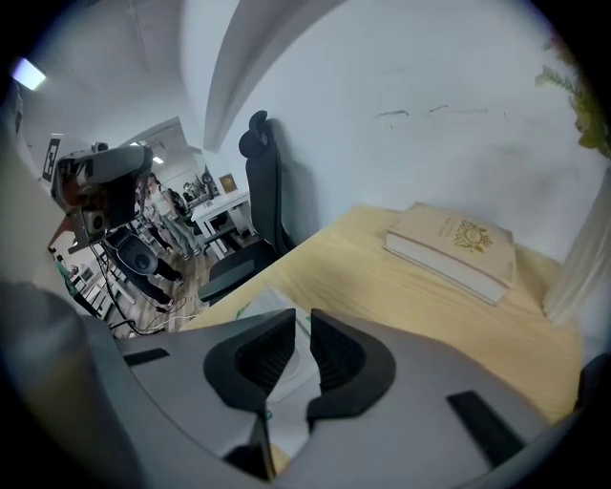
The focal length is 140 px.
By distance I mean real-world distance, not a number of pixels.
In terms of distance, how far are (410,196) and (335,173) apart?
25.9 centimetres

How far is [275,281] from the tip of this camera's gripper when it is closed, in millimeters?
190

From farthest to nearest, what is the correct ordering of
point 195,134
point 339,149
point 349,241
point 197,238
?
point 197,238
point 195,134
point 339,149
point 349,241

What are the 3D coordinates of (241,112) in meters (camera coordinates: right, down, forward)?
(-0.416, -0.840, 0.712)

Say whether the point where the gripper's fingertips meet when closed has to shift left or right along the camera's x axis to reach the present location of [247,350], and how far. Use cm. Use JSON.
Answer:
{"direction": "left", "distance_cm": 1.7}

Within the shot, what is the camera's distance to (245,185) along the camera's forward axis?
1436mm

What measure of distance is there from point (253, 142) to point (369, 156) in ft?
1.78

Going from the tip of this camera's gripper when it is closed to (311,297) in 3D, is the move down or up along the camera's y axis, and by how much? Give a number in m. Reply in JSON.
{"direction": "down", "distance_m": 0.042}

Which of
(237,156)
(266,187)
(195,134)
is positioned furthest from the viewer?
(195,134)

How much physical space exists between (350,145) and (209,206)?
4.571 feet

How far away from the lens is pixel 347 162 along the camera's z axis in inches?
16.44

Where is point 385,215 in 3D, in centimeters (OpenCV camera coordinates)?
(22.3, -7.0, 36.8)

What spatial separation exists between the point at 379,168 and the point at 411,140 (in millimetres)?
114

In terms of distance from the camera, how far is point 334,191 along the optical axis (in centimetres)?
52.8

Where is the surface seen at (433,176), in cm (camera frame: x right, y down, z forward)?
(29.4, -14.7, 24.7)

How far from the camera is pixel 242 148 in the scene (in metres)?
0.71

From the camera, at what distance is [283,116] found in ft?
1.61

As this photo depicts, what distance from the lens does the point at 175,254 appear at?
273.5cm

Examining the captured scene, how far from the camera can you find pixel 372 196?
0.41 m

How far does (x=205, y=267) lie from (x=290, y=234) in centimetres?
168.4

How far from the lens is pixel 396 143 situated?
0.901 feet

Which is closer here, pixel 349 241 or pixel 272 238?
pixel 349 241

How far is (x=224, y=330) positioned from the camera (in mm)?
61

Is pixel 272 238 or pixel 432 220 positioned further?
pixel 272 238

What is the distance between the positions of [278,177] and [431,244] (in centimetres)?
49.6

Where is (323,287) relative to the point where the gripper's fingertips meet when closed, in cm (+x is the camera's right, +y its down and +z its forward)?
(3.9, 2.8, 13.7)

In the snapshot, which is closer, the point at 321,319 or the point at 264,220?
the point at 321,319
